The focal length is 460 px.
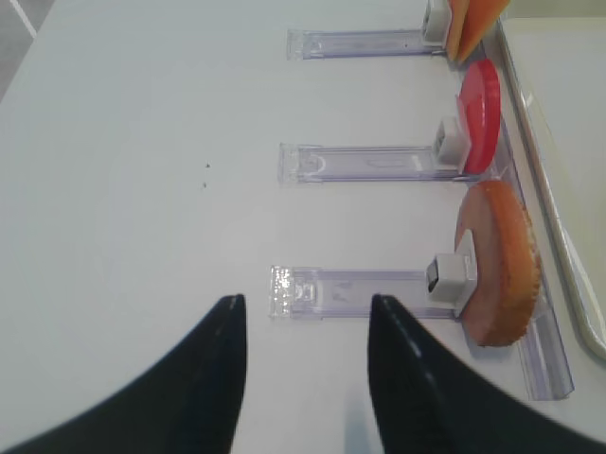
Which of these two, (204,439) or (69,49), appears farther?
(69,49)

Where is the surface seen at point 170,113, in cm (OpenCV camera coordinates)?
(-12.3, -8.6, 42.9)

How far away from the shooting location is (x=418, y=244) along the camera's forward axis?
0.340 m

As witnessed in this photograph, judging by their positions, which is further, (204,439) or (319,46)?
(319,46)

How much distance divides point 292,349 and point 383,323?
0.217m

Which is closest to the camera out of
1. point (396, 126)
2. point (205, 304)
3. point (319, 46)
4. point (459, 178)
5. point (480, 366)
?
point (480, 366)

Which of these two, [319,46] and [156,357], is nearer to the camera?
[156,357]

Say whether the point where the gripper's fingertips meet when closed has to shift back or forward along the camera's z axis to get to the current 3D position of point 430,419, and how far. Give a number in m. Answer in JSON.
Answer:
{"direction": "back", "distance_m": 0.051}

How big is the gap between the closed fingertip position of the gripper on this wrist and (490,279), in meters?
0.158

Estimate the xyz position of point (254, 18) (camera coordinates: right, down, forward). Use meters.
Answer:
(-0.053, -0.201, 0.498)

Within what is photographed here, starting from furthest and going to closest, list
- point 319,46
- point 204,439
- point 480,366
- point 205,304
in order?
point 319,46
point 205,304
point 480,366
point 204,439

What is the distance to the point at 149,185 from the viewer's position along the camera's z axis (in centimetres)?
38.5

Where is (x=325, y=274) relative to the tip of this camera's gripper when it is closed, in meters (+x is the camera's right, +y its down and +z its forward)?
(0.014, 0.021, 0.210)

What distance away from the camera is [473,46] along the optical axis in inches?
16.34

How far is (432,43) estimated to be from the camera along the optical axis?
1.473 ft

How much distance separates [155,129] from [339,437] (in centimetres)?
29.6

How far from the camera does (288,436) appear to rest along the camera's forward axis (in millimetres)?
277

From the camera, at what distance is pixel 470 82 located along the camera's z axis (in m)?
0.344

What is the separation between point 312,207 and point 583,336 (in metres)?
0.201

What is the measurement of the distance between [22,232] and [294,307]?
0.226 metres

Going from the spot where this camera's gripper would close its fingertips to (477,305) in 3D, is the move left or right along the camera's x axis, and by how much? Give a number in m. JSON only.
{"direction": "right", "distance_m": 0.097}

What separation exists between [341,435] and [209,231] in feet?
0.561

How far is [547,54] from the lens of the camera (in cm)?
43.9

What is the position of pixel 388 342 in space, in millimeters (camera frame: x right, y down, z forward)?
(17, 28, 96)

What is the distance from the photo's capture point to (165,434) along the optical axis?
0.061 metres

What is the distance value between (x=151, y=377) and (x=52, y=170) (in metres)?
0.380

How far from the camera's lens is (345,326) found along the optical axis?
1.019 ft
